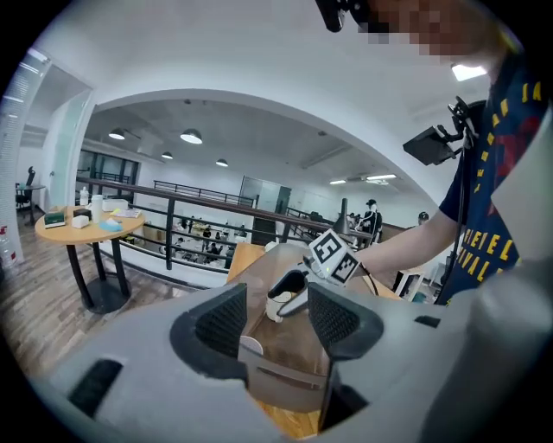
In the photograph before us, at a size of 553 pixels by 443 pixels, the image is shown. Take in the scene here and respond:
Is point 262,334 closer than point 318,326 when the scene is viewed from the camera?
No

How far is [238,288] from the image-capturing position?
8.3 centimetres

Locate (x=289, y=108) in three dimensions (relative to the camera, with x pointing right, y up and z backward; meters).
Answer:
(0.153, 1.187, -1.139)

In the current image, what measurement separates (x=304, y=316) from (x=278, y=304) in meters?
0.138

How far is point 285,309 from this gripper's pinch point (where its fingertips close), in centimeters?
15.7

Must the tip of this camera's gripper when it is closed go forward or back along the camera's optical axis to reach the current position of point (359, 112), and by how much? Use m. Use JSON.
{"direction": "forward", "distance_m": 1.160}

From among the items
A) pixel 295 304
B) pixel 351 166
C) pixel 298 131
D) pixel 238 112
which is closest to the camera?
pixel 295 304

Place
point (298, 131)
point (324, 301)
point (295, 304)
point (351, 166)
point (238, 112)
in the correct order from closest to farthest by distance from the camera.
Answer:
1. point (324, 301)
2. point (295, 304)
3. point (238, 112)
4. point (298, 131)
5. point (351, 166)

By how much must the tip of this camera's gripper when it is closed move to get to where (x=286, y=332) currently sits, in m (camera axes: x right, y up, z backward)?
(0.024, -0.278, -0.200)

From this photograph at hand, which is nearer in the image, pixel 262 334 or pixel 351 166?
pixel 262 334

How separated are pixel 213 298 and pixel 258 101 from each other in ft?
5.471

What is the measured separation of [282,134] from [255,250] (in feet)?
13.709

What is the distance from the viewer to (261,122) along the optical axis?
130.32 inches

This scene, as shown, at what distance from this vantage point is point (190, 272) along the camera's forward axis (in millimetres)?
1323

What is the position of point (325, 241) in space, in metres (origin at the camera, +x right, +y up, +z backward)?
(0.099, -0.044, -0.248)

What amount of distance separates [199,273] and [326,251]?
160.9 cm

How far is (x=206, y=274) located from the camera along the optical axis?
4.539 ft

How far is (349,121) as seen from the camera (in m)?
1.253

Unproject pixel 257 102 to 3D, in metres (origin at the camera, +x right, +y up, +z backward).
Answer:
(-0.199, 1.262, -1.116)

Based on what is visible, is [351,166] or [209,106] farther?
[351,166]

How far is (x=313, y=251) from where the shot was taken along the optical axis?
25.9 cm

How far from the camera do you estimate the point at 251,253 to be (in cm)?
83.6

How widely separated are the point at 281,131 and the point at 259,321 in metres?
4.546

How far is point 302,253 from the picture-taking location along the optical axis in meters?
0.420

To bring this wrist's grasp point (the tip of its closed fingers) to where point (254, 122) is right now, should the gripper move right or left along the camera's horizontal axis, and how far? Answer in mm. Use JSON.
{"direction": "left", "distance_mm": 639}

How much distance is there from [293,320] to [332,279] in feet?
0.900

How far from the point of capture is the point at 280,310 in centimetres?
21.9
